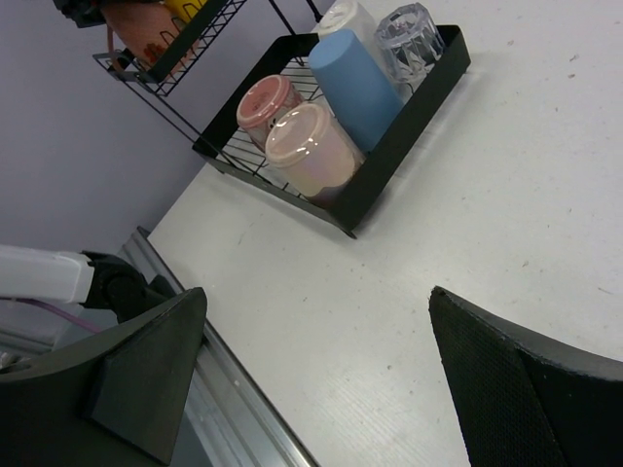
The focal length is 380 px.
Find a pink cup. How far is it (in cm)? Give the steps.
Location: (274, 96)
Edge pixels: (247, 132), (288, 80)
Apparent size = √((288 − 247)² + (132 − 80)²) = 66 px
Physical size ≈ 8.0 cm
Depth = focal length × physical size / apparent size = 380 × 8.0 / 66 = 46.1 cm
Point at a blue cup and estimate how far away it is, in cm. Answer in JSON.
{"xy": [364, 101], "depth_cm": 43.6}
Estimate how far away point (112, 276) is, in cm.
48.8
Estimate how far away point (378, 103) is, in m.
0.442
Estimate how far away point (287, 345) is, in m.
0.453
